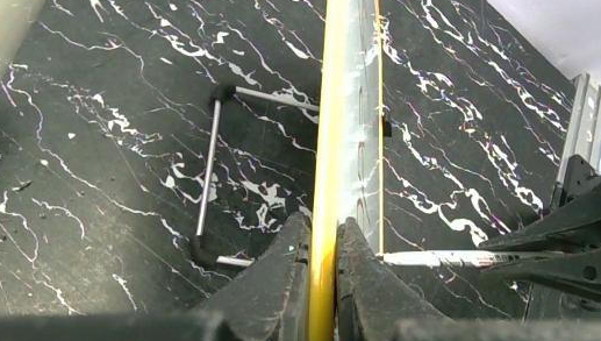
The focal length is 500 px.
Query: Tell me the distance from the viewpoint to the surface at (152,21).
Options: 854 mm | 214 mm | 1705 mm | 427 mm
Result: 427 mm
Query: I want to know how far the surface at (593,169) is from the camera.
Options: 646 mm | 364 mm
Result: 646 mm
Query: From the camera's point of view, is the surface at (407,218) or the surface at (501,38) farther away?
Options: the surface at (501,38) | the surface at (407,218)
Result: the surface at (501,38)
